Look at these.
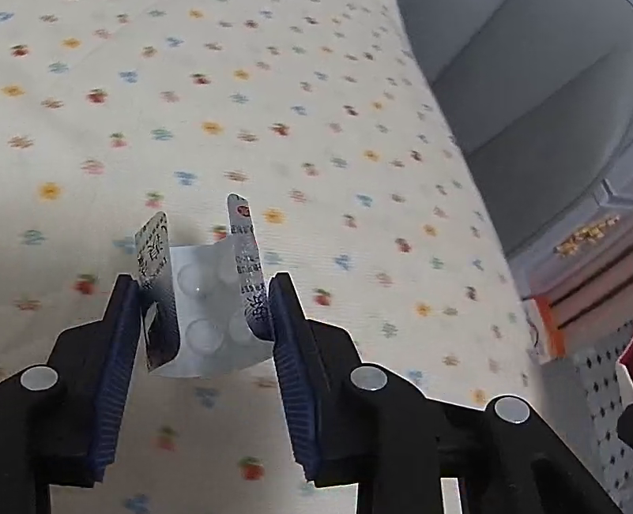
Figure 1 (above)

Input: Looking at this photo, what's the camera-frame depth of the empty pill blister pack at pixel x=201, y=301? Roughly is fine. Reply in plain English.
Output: Somewhere near 11 centimetres.
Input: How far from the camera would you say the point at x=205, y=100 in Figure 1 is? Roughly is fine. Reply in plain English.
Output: About 21 centimetres.
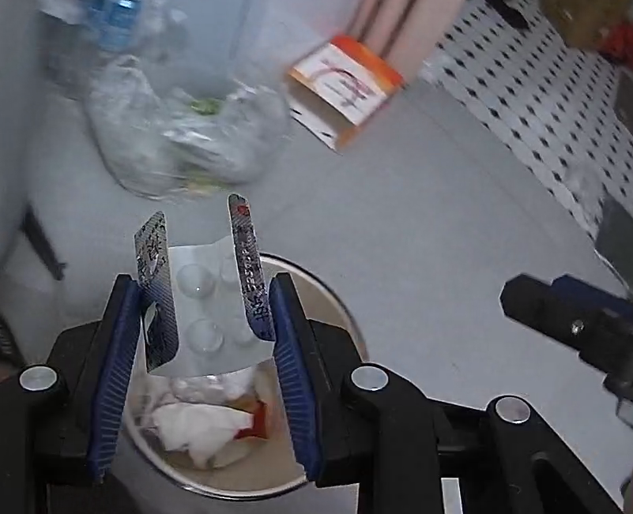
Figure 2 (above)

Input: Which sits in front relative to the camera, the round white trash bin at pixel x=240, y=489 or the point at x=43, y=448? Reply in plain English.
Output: The closer one is the point at x=43, y=448.
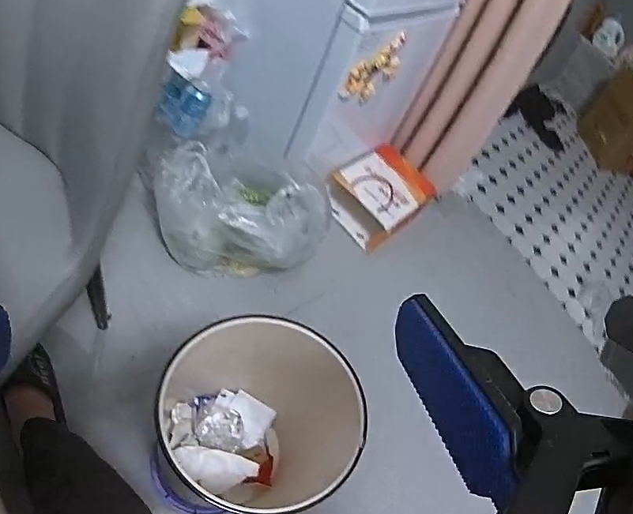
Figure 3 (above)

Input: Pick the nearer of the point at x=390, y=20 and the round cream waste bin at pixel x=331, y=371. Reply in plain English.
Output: The round cream waste bin at pixel x=331, y=371, by the look of it.
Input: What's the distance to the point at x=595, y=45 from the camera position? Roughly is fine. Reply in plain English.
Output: It's roughly 224 centimetres from the lens.
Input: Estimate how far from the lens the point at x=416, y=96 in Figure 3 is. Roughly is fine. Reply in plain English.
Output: About 129 centimetres.
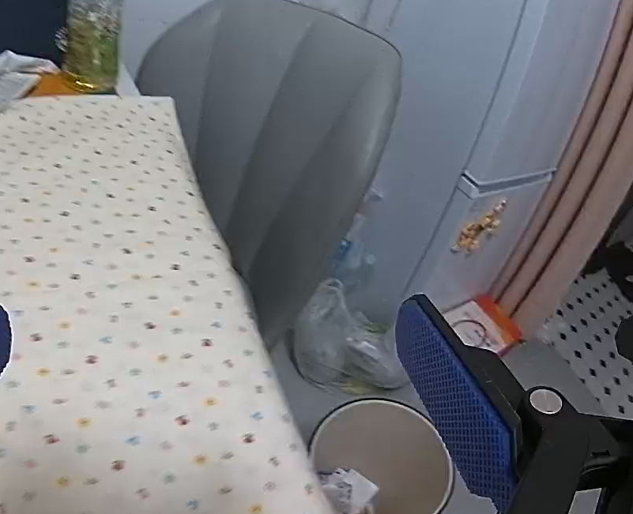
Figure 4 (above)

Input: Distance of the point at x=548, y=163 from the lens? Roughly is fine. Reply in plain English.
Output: I'd say 127 centimetres.
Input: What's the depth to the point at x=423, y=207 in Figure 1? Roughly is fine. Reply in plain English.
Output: It's 25 centimetres away.
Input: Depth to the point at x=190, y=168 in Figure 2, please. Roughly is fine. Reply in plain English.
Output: 88 centimetres.
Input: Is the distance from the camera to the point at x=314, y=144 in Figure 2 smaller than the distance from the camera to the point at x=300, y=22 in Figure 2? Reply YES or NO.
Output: NO
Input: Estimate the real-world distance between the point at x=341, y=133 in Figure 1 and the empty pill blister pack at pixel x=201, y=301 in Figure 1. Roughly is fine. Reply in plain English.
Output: approx 17 centimetres
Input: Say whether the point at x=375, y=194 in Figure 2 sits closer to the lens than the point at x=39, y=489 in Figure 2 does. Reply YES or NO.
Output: NO
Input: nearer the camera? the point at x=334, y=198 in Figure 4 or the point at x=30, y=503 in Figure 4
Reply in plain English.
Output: The point at x=30, y=503 in Figure 4, by the look of it.
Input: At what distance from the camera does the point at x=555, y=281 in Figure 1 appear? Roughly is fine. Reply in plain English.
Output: 136 centimetres from the camera.
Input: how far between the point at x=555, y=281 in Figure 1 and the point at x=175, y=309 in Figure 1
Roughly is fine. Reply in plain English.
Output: 147 centimetres
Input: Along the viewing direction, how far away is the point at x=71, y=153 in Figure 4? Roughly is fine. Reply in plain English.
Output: 50 centimetres.
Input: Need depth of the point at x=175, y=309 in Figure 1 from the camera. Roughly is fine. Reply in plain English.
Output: Somewhere near 11 centimetres.
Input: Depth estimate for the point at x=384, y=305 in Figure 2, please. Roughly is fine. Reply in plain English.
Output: Somewhere near 102 centimetres.
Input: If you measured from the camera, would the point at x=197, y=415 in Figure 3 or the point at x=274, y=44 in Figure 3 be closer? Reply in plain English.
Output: It looks like the point at x=197, y=415 in Figure 3 is nearer.
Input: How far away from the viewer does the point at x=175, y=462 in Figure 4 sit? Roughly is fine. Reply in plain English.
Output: Roughly 29 centimetres from the viewpoint.
